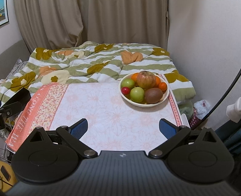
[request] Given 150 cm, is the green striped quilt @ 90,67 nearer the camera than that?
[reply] Yes
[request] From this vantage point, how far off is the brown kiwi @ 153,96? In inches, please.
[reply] It's about 14.4 in away.
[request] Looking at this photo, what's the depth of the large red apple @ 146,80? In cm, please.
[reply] 37.9 cm.
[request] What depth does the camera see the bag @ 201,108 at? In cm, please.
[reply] Roughly 68.7 cm.
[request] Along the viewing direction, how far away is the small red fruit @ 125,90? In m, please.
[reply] 0.408 m or so.
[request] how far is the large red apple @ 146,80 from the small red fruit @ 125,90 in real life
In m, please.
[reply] 0.083 m or so.
